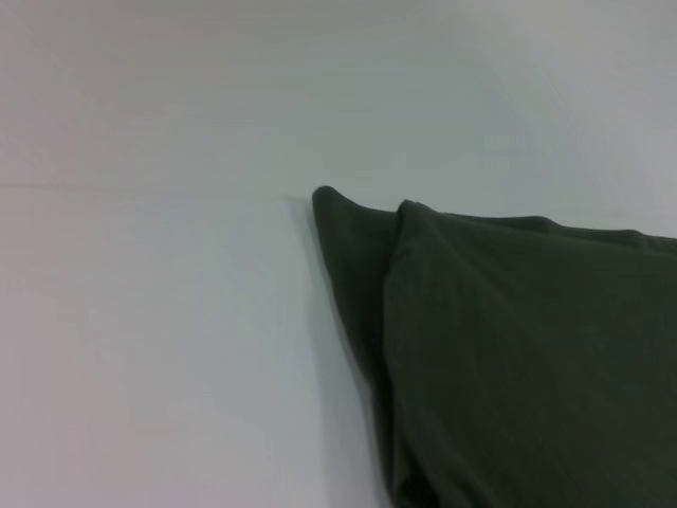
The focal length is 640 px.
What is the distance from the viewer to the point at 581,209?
0.422 metres

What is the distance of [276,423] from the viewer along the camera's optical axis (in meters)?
0.243

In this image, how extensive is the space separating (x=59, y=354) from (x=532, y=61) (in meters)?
0.521

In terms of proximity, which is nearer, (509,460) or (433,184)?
(509,460)

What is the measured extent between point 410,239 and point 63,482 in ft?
0.666

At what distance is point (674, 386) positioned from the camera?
31.3 cm

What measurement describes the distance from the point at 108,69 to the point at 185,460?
27.9 cm

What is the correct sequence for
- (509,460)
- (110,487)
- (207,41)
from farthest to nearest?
(207,41)
(509,460)
(110,487)

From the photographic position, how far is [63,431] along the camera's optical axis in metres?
0.220

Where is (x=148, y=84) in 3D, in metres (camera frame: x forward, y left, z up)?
(0.406, 0.114, 0.109)

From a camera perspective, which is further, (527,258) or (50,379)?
(527,258)

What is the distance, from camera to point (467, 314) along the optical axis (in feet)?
1.016

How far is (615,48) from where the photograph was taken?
0.716 meters

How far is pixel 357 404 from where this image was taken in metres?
0.258

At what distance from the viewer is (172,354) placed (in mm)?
254

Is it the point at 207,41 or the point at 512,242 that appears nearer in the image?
the point at 512,242

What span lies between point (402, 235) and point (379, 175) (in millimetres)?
61

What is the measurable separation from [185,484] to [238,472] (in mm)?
18

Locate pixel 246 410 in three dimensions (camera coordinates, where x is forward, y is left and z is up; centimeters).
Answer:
(24.4, 3.2, -5.7)

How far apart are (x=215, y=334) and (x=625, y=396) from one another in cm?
18.8

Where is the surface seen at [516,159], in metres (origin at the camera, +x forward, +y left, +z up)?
(0.452, -0.129, 0.069)

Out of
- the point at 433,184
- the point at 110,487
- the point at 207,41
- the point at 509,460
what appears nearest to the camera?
the point at 110,487

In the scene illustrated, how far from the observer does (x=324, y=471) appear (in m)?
0.233
